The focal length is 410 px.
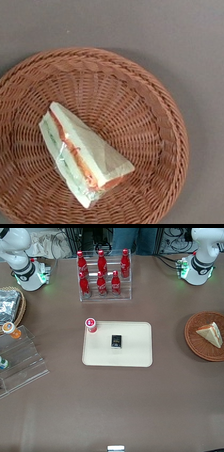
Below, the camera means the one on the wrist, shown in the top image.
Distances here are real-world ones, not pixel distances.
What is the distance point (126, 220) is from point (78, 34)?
27.8 cm

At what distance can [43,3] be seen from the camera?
57.0cm

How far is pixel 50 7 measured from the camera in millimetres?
570

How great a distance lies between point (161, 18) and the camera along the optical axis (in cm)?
56.1

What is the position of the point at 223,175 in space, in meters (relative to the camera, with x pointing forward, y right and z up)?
(0.619, 0.170, -0.096)

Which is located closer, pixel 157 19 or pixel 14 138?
pixel 157 19

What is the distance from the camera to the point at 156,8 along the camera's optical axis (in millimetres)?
557

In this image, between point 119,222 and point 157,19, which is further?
point 119,222

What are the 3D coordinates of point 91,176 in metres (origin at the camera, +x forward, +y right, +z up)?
(0.512, -0.024, -0.078)

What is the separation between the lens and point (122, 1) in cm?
55.9

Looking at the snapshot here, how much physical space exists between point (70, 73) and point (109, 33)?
0.252ft

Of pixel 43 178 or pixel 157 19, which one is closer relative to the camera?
pixel 157 19

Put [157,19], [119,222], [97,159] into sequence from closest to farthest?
1. [97,159]
2. [157,19]
3. [119,222]

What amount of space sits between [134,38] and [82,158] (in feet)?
0.593

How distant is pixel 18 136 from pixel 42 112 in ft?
0.170

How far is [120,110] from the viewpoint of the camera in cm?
59.3

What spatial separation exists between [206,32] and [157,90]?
11.1 cm

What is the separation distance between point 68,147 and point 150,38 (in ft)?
0.612

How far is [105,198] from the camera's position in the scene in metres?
0.636

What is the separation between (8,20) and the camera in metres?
0.581

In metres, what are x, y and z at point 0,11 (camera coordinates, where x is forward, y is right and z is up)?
(0.579, -0.152, 0.139)

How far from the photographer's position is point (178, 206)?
64.0 centimetres

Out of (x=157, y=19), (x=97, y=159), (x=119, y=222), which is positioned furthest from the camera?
(x=119, y=222)
